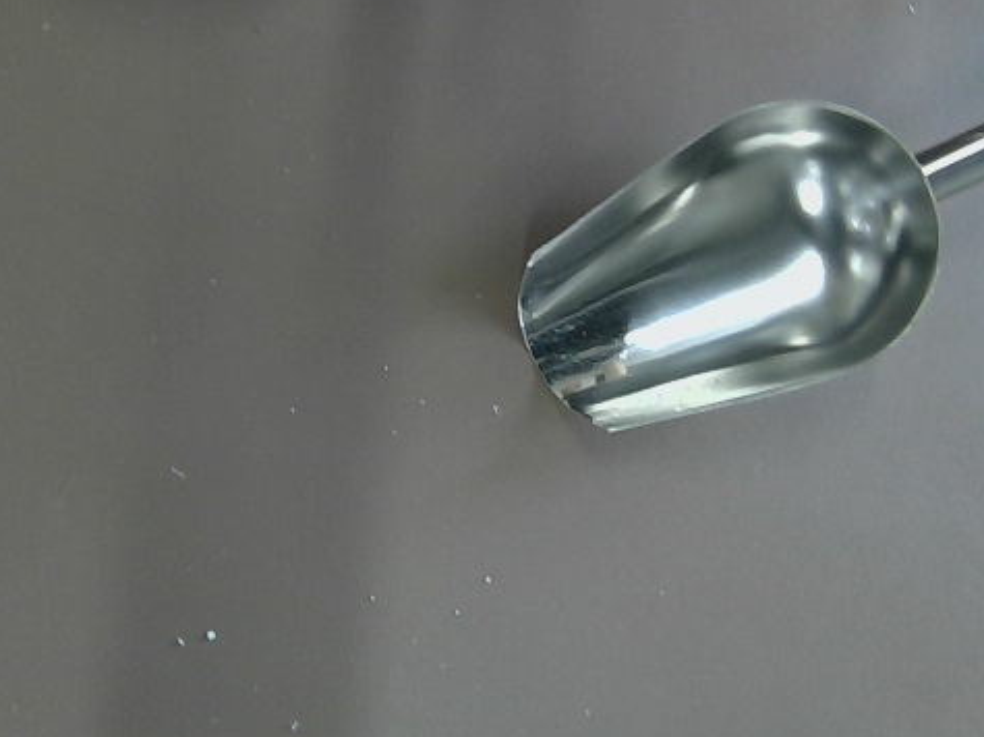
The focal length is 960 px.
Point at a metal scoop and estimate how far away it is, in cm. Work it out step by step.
Position in the image: (763, 259)
Edges: (791, 101), (917, 308)
Apparent size = sqrt((917 - 791)^2 + (308 - 101)^2) = 242 px
Real size ≈ 8.4 cm
Distance from the camera = focal length * real size / apparent size = 960 * 8.4 / 242 = 33.3 cm
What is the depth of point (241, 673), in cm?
35.1
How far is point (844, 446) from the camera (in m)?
0.368
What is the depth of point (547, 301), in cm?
35.2
